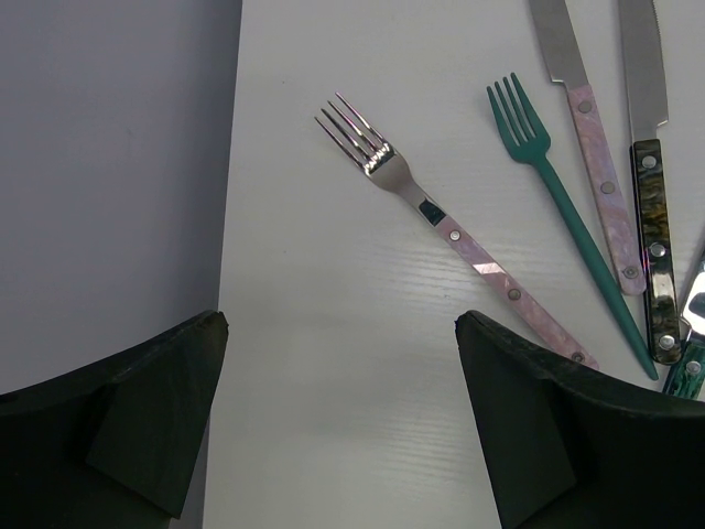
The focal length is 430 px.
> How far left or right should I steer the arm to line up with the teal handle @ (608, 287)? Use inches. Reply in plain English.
To be in line with the teal handle @ (608, 287), the fingertips should slide 5.4 in to the right.
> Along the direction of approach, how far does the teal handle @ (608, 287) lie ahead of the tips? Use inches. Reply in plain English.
The fingertips would draw level with the teal handle @ (608, 287) after a forward move of 2.0 in.
